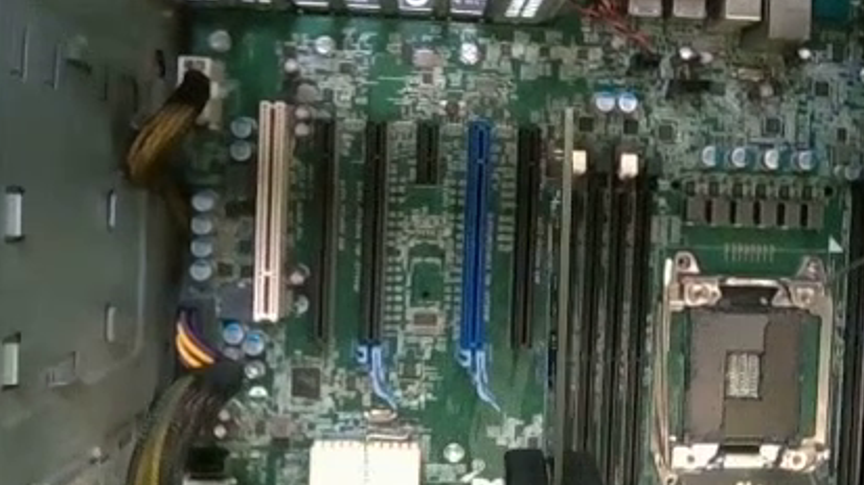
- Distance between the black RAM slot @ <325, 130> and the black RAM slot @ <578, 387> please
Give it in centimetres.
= 14.8
